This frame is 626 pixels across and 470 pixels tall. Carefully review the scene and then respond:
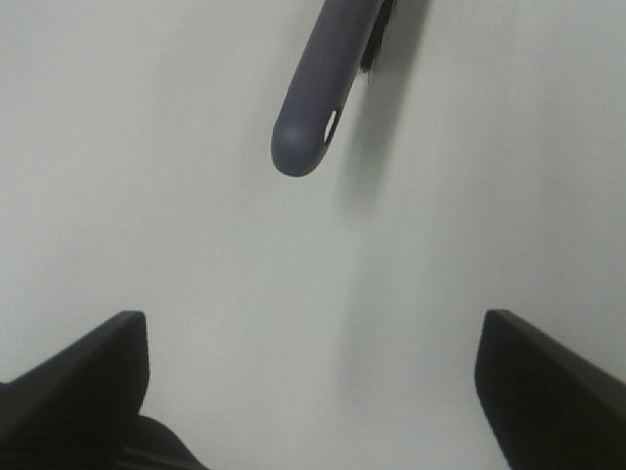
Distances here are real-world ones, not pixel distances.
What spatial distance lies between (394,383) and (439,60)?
245 millimetres

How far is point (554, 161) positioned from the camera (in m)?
0.366

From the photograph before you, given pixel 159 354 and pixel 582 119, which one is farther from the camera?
pixel 582 119

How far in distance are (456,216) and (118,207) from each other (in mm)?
244

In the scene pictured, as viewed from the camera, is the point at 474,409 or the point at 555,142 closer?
the point at 474,409

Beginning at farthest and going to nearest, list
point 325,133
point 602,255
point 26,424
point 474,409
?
1. point 602,255
2. point 474,409
3. point 325,133
4. point 26,424

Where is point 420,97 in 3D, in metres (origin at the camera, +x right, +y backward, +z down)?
(0.082, -0.379, -0.093)

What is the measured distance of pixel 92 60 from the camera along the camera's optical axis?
0.385 meters

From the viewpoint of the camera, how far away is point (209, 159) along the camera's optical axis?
0.365 metres

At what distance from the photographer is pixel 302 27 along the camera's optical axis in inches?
15.49

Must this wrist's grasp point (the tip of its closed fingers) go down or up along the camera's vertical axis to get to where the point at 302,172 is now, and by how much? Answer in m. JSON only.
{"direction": "up", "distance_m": 0.053}

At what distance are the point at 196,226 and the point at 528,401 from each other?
287mm

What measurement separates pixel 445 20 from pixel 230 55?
17.4 cm

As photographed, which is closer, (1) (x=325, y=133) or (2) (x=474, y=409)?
(1) (x=325, y=133)

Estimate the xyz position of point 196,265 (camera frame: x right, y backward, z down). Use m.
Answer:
(-0.083, -0.345, 0.034)

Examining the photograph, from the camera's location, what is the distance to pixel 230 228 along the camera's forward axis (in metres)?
0.352

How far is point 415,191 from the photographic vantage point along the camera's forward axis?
14.17 inches

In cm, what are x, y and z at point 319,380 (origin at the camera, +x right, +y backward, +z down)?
(0.4, -32.7, 10.8)

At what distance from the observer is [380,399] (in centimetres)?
32.4

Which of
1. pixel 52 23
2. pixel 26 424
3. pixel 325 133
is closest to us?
pixel 26 424

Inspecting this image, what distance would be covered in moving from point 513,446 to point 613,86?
1.208 ft

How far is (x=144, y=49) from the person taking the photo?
0.387 m

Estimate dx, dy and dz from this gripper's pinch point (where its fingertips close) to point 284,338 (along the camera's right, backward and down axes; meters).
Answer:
(-0.020, -0.213, 0.051)

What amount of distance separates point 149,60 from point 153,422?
26.5 centimetres

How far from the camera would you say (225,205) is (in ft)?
1.170

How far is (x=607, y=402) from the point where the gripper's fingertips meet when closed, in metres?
0.063

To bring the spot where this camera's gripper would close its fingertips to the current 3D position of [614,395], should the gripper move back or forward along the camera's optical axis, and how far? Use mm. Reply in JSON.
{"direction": "back", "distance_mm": 39}
